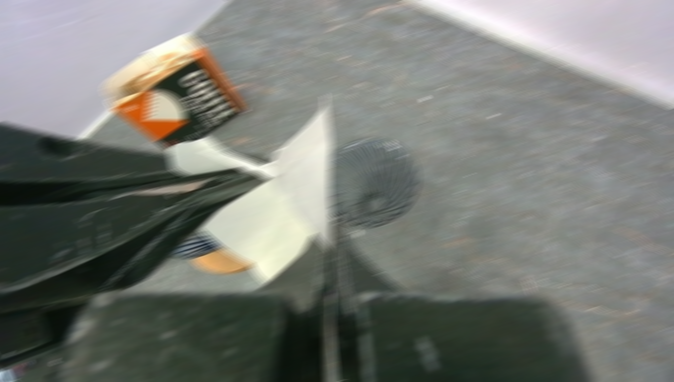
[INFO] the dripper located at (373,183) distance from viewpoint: 17.3 inches
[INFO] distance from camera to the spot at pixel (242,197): 6.4 inches
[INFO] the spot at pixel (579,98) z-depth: 18.0 inches
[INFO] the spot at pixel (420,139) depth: 19.0 inches
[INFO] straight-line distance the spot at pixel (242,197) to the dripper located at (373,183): 11.5 inches
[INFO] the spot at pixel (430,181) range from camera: 18.0 inches
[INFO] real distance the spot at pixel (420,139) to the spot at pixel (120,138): 20.3 inches
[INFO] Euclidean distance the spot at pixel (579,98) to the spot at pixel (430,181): 9.0 inches
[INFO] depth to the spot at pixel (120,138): 23.8 inches
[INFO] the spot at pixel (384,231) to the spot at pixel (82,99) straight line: 25.2 inches
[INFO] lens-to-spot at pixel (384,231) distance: 17.4 inches
